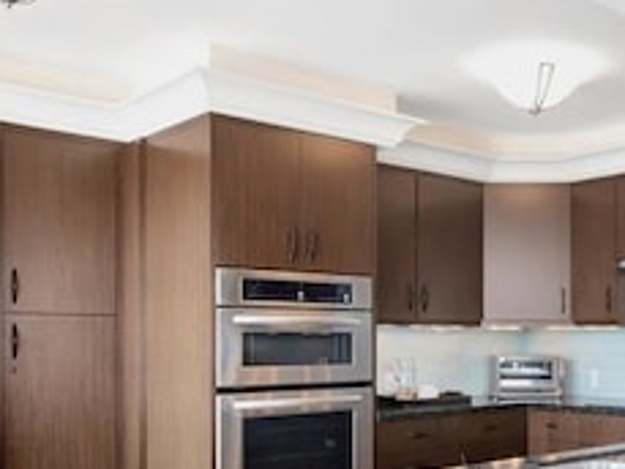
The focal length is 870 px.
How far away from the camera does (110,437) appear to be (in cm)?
427

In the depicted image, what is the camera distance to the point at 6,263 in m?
4.13

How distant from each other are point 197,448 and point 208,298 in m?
0.63

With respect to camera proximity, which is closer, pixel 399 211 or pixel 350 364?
pixel 350 364

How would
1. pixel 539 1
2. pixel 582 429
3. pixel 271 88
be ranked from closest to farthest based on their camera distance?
pixel 539 1, pixel 271 88, pixel 582 429

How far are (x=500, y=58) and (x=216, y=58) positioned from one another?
1177 millimetres

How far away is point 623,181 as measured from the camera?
15.9ft

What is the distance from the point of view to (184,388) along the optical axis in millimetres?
3866

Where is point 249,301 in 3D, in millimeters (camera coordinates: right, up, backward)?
(-243, -291, -3823)

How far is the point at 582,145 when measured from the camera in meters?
5.16

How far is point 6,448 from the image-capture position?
4031mm

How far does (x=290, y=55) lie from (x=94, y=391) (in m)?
1.76

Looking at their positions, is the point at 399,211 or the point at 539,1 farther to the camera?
the point at 399,211

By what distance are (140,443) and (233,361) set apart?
0.71 meters

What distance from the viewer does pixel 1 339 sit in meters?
4.07

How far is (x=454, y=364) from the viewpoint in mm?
5449

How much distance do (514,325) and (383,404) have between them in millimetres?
1001

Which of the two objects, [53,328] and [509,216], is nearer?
[53,328]

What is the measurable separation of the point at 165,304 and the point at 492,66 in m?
1.78

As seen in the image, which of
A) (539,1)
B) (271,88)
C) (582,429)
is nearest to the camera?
(539,1)

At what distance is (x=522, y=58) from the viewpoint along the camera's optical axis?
12.3ft

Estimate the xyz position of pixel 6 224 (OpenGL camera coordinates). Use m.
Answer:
(-1.24, 0.01, -4.15)

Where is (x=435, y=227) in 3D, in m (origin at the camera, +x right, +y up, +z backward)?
(0.71, 0.04, -5.01)
